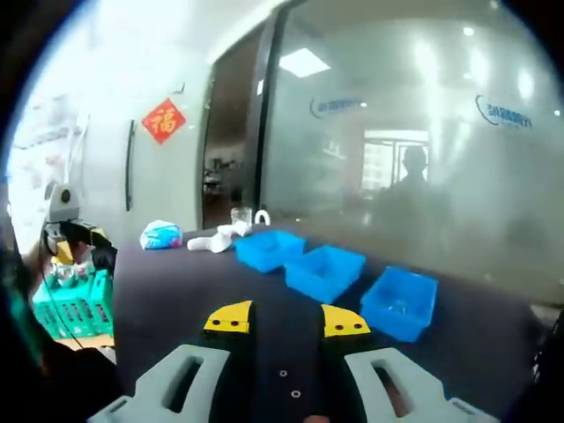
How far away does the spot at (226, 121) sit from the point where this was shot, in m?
Its depth is about 1.278 m.

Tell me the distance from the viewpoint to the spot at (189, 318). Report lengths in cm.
About 23.7 cm.

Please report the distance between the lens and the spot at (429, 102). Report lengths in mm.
The depth is 379 mm.

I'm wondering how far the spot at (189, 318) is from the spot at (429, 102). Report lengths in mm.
Close to 806 mm.

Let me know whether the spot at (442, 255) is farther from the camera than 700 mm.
Nope

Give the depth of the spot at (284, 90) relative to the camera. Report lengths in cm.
About 77.3 cm from the camera.

